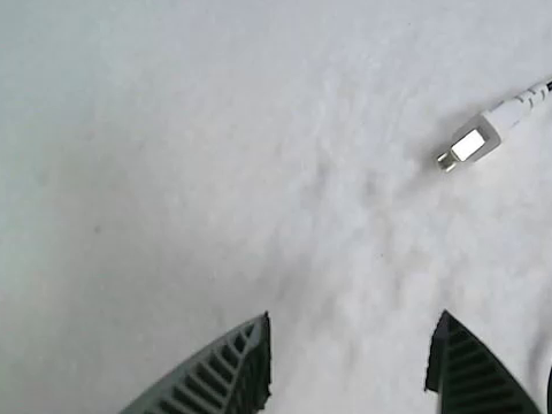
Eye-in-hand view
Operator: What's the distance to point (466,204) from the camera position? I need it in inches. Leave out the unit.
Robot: 6.9
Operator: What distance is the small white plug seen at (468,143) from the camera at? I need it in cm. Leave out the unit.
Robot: 16.8
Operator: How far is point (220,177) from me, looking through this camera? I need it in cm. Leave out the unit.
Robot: 19.0
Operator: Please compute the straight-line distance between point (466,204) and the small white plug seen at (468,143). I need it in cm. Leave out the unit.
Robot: 2.1
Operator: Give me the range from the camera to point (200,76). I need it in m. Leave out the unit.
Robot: 0.205
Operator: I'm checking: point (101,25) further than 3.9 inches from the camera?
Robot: Yep.
